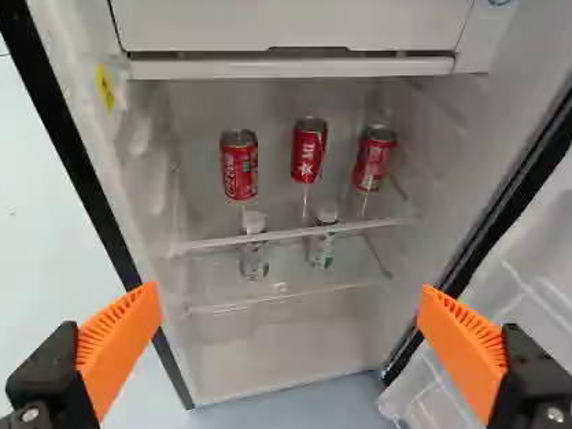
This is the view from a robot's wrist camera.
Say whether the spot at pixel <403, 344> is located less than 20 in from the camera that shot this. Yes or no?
no
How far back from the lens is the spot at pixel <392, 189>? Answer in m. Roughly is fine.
0.60
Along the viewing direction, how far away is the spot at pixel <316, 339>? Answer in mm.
766
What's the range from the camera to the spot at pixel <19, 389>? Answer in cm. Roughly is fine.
10
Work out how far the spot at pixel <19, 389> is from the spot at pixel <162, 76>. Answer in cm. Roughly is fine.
28
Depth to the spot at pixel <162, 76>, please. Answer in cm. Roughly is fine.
31
